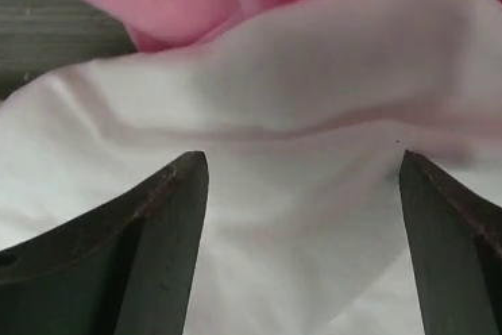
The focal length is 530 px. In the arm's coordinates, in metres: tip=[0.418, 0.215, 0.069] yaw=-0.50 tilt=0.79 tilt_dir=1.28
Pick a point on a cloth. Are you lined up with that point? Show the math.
Cloth: at (304, 103)
Spot straight below the gripper: (314, 152)
Offset right in the picture ≈ -0.003 m
Offset up in the picture ≈ 0.016 m
Picture right, in the arm's axes = (cos(yaw), sin(yaw)) = (cos(-0.50), sin(-0.50)) = (0.878, -0.479)
Picture up, in the arm's axes = (-sin(yaw), cos(yaw)) = (0.479, 0.878)
Move = offset right × picture right + offset up × picture up = -0.003 × (0.878, -0.479) + 0.016 × (0.479, 0.878) = (0.005, 0.015) m
Target = tip + move = (0.418, 0.215) + (0.005, 0.015) = (0.423, 0.230) m
Length of the move = √(0.005² + 0.015²) = 0.016 m
Lined up (within 0.02 m)? 0.016 < 0.02, so yes
